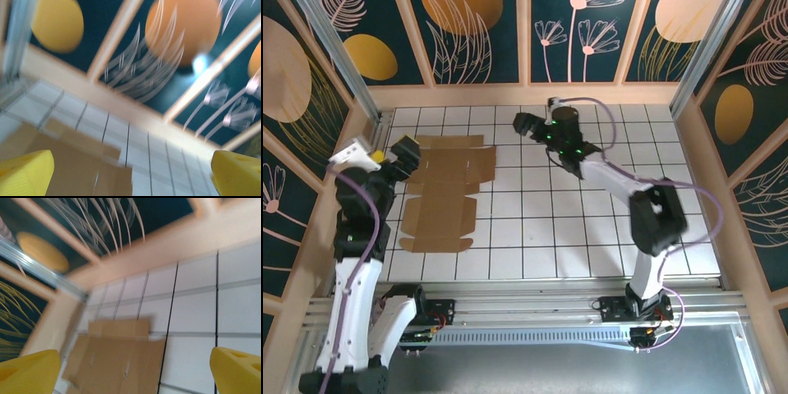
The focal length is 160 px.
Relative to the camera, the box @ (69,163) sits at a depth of 43.8 centimetres.
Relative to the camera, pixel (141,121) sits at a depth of 70.0 centimetres.
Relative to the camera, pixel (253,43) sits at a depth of 50.5 centimetres.
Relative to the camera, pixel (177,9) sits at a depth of 46.5 centimetres.
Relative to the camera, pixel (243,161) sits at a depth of 7.5 centimetres.
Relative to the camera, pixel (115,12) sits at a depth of 47.7 centimetres.
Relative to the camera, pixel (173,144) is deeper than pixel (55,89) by 15.8 centimetres.
